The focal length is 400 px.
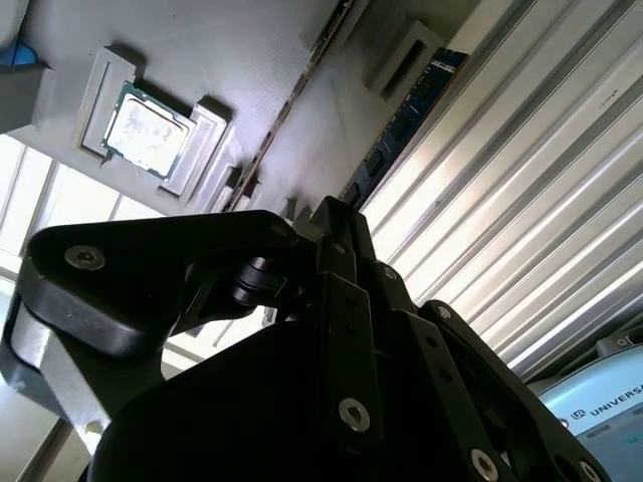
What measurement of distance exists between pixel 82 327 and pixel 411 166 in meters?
0.191

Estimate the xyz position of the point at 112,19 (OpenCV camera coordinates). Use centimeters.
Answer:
(-9.6, -10.2, 18.2)

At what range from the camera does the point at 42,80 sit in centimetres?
19.3

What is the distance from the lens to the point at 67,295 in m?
0.066

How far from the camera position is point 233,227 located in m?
0.099

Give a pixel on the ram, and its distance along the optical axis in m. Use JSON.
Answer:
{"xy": [402, 125], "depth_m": 0.150}

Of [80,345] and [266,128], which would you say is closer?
[80,345]

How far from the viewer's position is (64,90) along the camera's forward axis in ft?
0.646

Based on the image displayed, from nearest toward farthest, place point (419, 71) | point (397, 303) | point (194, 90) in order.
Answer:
point (397, 303)
point (419, 71)
point (194, 90)

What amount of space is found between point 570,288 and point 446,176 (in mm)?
127

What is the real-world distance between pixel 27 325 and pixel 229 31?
16.0 cm

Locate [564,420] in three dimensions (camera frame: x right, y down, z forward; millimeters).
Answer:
(171, 127, 277)

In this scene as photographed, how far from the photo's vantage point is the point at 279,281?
111 mm

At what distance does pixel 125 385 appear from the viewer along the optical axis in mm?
68

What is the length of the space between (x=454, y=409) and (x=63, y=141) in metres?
0.228

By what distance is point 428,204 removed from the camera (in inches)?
9.34

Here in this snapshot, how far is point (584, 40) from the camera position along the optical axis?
19.3cm

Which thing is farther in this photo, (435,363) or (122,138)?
(122,138)
